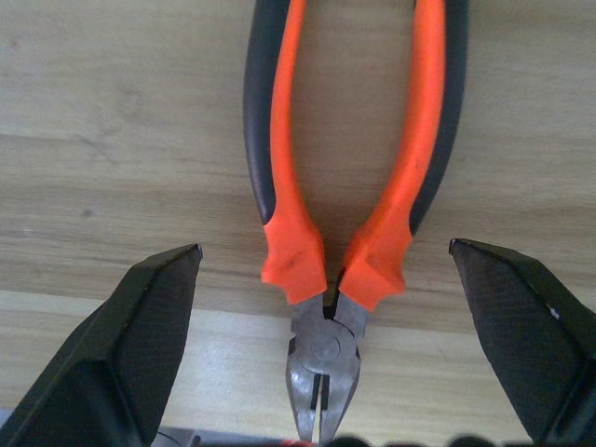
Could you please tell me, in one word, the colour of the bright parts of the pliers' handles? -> Orange
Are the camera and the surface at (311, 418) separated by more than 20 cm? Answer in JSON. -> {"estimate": false}
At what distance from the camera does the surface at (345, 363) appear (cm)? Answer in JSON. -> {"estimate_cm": 11.9}
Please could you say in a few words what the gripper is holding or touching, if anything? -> Nothing at all
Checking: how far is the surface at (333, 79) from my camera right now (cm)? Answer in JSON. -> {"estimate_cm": 10.4}
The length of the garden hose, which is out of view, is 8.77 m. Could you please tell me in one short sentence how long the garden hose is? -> The garden hose is 8.77 m long.
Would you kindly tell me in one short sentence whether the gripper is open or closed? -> The gripper is open.
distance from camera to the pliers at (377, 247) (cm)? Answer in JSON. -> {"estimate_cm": 10.1}
